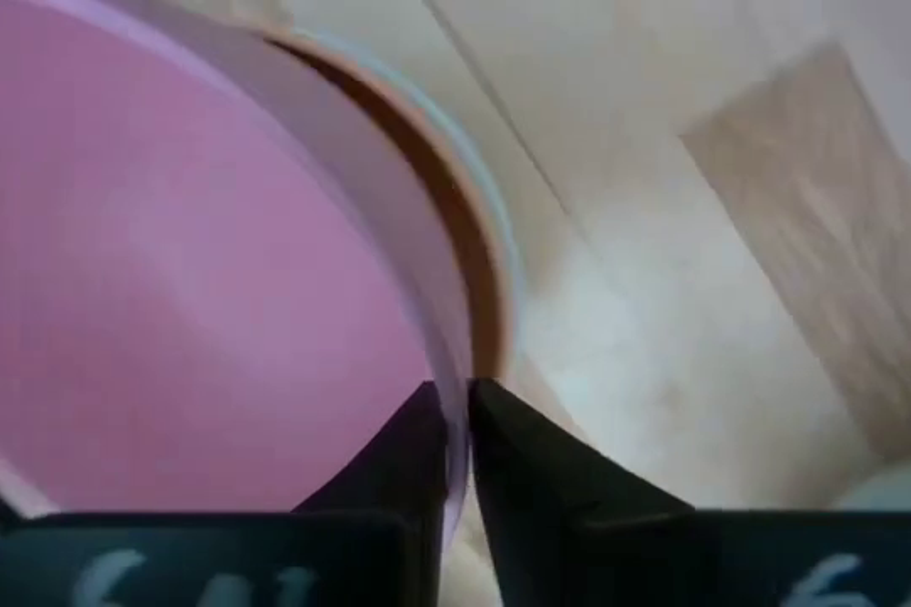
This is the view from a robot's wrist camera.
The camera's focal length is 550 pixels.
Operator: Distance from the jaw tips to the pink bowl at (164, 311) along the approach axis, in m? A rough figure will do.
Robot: about 0.05 m
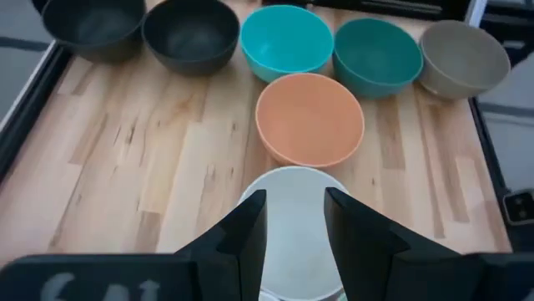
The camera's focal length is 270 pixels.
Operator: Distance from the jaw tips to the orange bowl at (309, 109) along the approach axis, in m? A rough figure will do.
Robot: about 0.34 m
